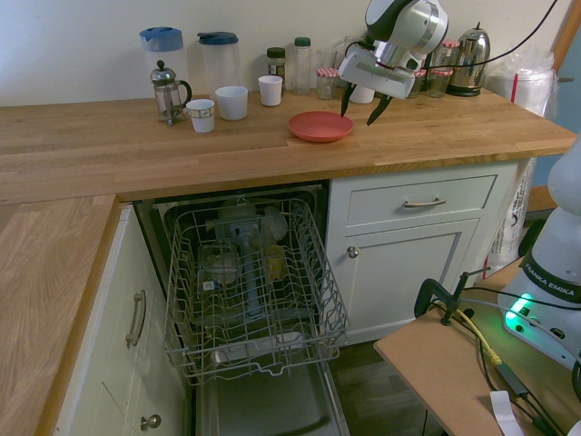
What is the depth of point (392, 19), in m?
0.700
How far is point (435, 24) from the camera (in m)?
0.726
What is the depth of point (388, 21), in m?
0.701
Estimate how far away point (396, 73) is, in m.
0.898
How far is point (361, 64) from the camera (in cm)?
88.0
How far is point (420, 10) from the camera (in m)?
0.710
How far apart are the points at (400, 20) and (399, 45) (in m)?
0.069
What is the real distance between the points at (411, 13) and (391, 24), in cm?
4.5
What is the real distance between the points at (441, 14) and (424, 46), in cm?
6.6
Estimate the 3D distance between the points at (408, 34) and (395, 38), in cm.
2.8
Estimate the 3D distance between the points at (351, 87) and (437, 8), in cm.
25.8
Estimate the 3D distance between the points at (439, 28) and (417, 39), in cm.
4.8
